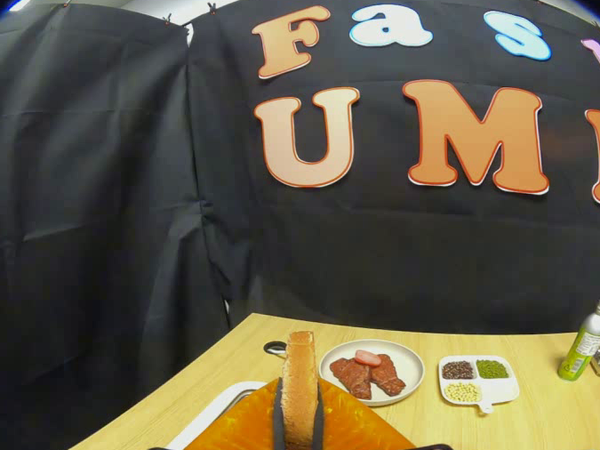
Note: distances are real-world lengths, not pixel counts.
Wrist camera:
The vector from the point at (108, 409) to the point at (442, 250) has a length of 111.9 centimeters.
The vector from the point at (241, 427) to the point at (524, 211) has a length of 77.5 centimeters.
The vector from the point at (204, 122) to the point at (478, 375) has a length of 115.5 centimeters.
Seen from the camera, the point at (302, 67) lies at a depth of 78.2 centimeters.
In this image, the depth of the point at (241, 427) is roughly 8.3 centimeters.
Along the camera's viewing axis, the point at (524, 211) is 57.4 centimeters out.
